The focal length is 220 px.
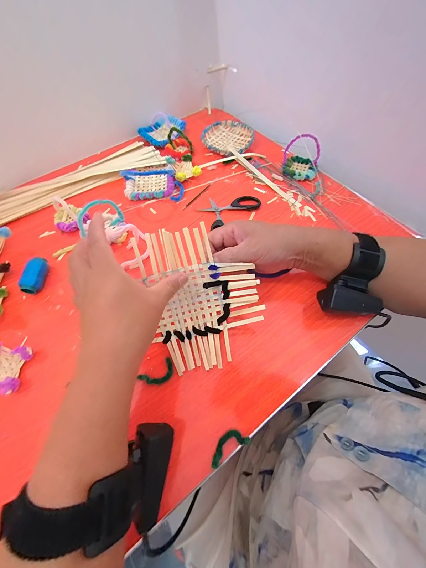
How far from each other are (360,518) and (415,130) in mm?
480

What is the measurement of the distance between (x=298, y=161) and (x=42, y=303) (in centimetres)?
51.8

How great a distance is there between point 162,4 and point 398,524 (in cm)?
80.6

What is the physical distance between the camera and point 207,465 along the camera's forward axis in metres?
0.223

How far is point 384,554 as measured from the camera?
0.131 meters

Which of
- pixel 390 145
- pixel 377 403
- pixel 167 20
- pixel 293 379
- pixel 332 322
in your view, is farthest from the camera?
pixel 167 20

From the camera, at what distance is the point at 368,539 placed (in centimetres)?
14.0

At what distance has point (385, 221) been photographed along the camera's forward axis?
373mm

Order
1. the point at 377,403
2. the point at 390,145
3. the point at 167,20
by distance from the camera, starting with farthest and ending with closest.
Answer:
the point at 167,20 → the point at 390,145 → the point at 377,403

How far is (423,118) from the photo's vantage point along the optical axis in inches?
11.95

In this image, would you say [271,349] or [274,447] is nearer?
[271,349]

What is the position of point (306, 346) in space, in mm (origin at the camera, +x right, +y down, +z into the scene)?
(121, 81, 279)

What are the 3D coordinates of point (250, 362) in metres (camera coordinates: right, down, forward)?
(0.047, 0.098, 0.270)

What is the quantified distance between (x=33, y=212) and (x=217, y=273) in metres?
0.382

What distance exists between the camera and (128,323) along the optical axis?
177 millimetres

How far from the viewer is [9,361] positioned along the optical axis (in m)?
0.274

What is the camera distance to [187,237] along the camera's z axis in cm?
24.8

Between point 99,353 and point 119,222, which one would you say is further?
point 119,222

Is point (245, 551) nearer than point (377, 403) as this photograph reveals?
No

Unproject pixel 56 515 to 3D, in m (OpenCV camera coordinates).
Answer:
(-0.089, 0.132, 0.123)

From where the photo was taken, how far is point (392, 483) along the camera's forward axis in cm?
16.2

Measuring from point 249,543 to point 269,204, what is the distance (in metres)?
0.491

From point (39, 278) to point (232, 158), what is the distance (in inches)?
15.75
